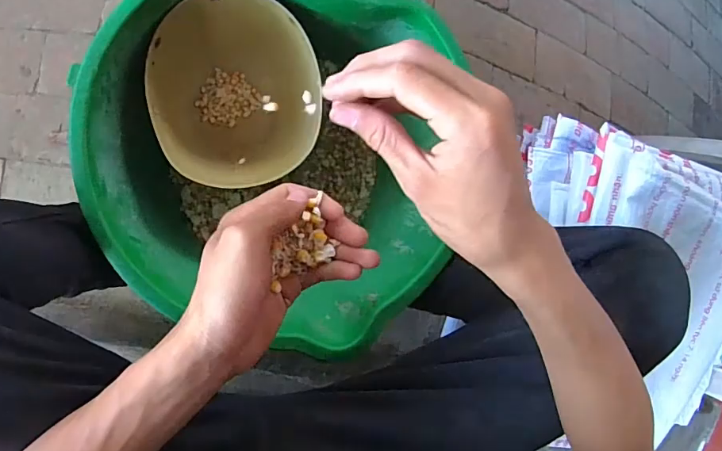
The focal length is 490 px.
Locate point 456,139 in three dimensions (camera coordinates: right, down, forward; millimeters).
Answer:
(46, -40, 225)

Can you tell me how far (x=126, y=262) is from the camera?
465 millimetres

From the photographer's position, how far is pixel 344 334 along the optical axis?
542 mm

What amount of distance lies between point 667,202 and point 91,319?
762 millimetres

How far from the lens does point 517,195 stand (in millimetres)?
240

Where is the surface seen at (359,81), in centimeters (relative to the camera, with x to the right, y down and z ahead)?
(0.2, -7.1, 23.4)

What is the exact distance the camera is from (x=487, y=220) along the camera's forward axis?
242mm

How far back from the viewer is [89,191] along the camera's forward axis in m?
0.441

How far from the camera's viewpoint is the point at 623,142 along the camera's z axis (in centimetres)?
52.2

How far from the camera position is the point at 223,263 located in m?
0.268

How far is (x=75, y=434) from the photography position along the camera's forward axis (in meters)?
0.257

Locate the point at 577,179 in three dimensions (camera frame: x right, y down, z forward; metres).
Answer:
(0.272, -0.062, 0.562)

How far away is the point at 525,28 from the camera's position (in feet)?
2.621

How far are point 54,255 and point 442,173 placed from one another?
0.382 metres
